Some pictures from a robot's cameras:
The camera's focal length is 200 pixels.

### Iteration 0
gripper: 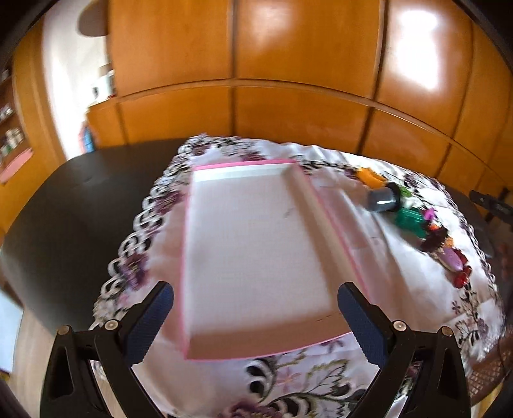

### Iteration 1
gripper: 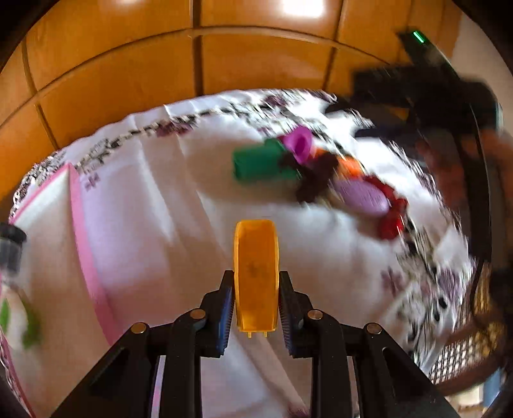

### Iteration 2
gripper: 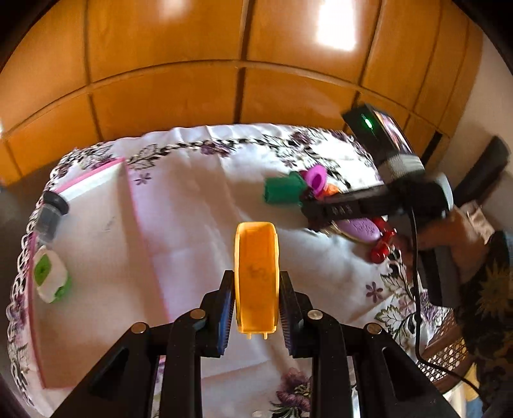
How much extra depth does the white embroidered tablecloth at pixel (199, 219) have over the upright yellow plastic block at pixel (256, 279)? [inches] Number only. 5.4
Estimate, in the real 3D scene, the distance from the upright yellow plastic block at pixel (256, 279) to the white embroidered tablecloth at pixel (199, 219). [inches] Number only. 6.3
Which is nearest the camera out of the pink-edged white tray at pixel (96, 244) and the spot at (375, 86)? pink-edged white tray at pixel (96, 244)
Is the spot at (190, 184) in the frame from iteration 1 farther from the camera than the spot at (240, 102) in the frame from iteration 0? No.
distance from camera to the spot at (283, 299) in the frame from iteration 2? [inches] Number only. 3.5
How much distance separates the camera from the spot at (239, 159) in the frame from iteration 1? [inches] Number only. 7.5
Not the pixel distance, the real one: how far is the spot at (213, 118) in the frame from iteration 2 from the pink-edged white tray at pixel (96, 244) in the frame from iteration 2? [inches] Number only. 16.2
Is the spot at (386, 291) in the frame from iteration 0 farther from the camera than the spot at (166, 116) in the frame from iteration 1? No.
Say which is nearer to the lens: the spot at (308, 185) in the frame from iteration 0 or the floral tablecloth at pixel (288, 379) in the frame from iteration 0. floral tablecloth at pixel (288, 379) in the frame from iteration 0
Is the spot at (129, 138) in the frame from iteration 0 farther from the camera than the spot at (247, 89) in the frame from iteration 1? Yes.
